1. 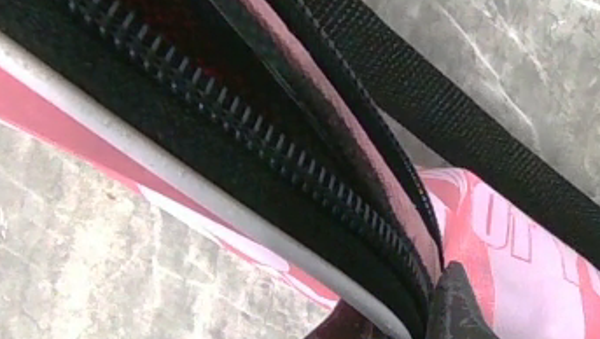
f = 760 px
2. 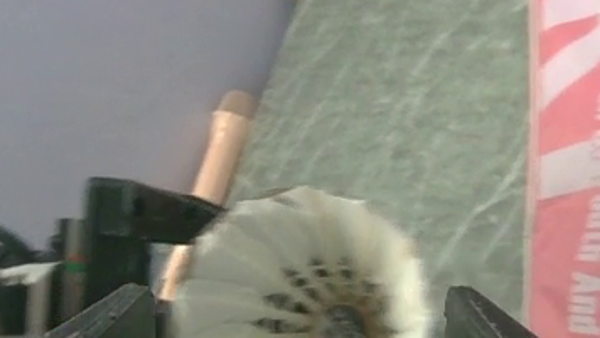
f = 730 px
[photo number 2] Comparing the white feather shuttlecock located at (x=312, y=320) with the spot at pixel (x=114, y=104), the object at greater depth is the spot at pixel (x=114, y=104).
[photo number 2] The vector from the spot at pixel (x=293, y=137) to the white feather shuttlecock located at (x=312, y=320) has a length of 0.528 metres.
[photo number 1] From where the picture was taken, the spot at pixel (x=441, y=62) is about 0.270 metres away.
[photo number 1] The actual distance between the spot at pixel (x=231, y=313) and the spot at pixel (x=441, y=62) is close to 0.118 metres.
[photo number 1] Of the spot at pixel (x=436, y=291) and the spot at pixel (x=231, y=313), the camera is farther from the spot at pixel (x=231, y=313).
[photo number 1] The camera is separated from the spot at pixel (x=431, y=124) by 0.264 metres.
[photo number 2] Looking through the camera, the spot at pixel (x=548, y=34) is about 0.468 metres away.
